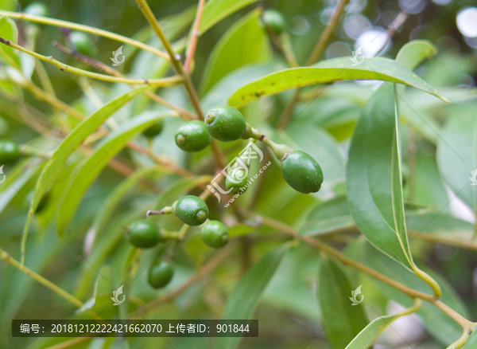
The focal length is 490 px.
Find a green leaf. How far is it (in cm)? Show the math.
Position in the image: (329, 76)
Edge pixels: (232, 94), (431, 86)
Span in pixels = sqrt((431 - 232)^2 + (94 - 86)^2) = 199 px
Real span: about 5.5 cm
Depth = focal length * real span / span in pixels = 490 * 5.5 / 199 = 13.5 cm
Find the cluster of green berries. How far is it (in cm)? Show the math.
Position in the image: (290, 160)
Edge pixels: (205, 118), (319, 187)
Span in pixels = sqrt((319 - 205)^2 + (187 - 118)^2) = 133 px
Real span: about 3.4 cm
Depth = focal length * real span / span in pixels = 490 * 3.4 / 133 = 12.5 cm
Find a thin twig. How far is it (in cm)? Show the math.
Position in the image: (393, 283)
Edge pixels: (304, 237), (475, 326)
Span in pixels = sqrt((475 - 304)^2 + (326 - 237)^2) = 193 px
Real span: about 5.9 cm
Depth = focal length * real span / span in pixels = 490 * 5.9 / 193 = 15.0 cm
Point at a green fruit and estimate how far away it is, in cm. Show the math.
Position in the image: (302, 172)
Edge pixels: (287, 155), (318, 190)
Span in pixels = sqrt((318 - 287)^2 + (190 - 155)^2) = 47 px
Real span: about 1.2 cm
Depth = focal length * real span / span in pixels = 490 * 1.2 / 47 = 12.5 cm
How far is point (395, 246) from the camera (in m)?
0.143
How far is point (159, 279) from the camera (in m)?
0.159
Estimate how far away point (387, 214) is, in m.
0.145
